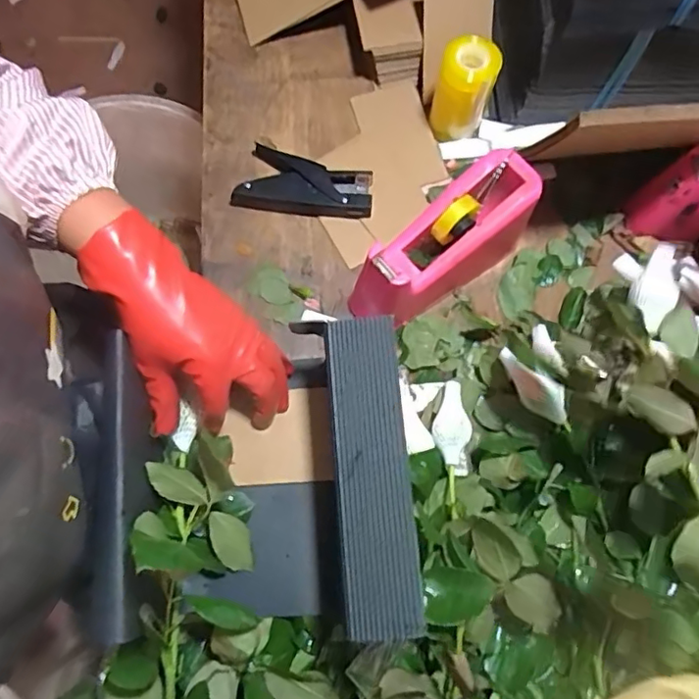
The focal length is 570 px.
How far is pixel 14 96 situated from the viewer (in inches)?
15.60

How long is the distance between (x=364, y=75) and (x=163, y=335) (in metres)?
0.470

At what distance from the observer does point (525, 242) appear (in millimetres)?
645

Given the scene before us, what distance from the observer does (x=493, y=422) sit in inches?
22.61

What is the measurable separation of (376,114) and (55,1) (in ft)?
5.967

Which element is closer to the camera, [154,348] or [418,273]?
[154,348]

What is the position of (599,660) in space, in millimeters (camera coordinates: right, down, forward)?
(206, 256, 477)

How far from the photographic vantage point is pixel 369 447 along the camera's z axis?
1.295 ft

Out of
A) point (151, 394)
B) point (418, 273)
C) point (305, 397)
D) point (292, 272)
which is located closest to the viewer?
point (151, 394)

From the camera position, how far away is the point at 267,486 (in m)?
0.475

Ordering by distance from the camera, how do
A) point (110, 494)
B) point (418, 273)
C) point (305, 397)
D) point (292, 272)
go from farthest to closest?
1. point (292, 272)
2. point (418, 273)
3. point (305, 397)
4. point (110, 494)

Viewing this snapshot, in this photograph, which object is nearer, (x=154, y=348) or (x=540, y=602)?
(x=154, y=348)

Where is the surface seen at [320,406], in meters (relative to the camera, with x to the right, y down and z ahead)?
(-0.026, 0.050, 0.502)

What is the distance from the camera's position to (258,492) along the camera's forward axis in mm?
474

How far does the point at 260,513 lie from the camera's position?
470mm

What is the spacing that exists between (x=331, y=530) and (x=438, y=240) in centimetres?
29.6

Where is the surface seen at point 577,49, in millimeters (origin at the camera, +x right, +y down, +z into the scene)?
(227, -298, 571)

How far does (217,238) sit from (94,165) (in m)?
0.229

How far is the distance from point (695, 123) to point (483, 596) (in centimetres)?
42.9

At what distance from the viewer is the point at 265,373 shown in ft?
1.484

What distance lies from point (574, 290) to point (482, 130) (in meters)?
0.221

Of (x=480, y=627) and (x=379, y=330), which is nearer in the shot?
(x=379, y=330)

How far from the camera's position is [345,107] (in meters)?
0.705
